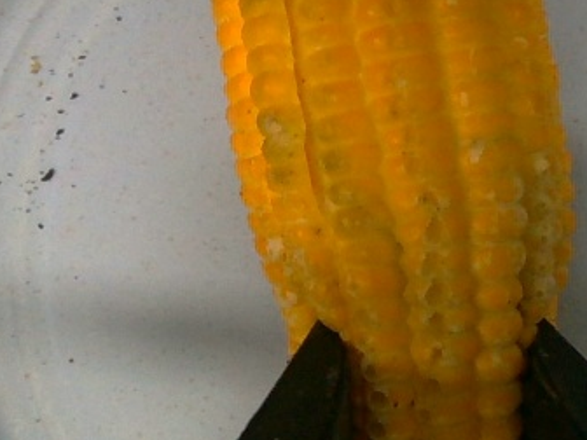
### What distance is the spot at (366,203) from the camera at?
82 mm

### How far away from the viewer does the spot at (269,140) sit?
88 mm

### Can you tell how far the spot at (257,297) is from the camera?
135 mm

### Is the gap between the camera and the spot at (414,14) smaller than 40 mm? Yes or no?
no

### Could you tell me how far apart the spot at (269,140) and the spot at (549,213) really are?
36 mm

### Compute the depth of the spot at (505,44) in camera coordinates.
80 mm

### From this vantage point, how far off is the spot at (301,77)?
83 mm

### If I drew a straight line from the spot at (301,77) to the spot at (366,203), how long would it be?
17 mm

